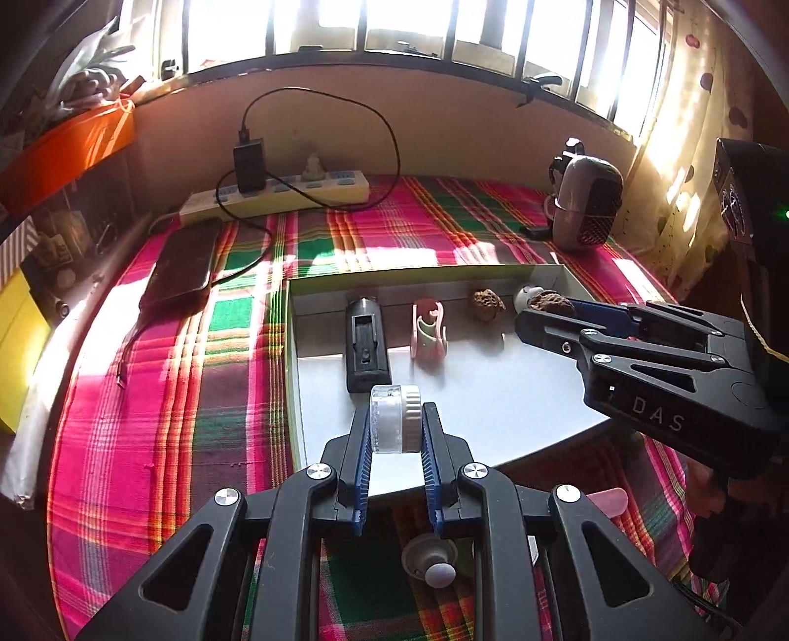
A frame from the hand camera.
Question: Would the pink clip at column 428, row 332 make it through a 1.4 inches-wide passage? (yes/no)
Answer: yes

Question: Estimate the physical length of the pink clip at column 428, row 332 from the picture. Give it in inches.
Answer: 1.8

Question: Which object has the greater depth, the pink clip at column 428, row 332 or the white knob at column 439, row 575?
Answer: pink clip

